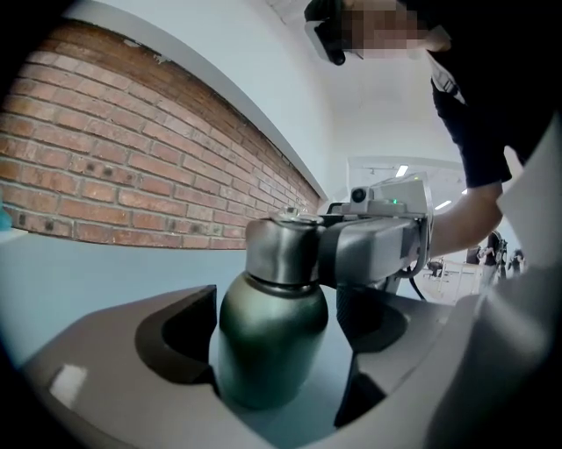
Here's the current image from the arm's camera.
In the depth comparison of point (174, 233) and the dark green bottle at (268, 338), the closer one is the dark green bottle at (268, 338).
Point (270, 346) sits 0.073m from the camera.
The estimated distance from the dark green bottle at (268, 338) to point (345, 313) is 0.065m.
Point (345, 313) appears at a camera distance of 0.092m.
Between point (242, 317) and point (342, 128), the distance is 2.430m.
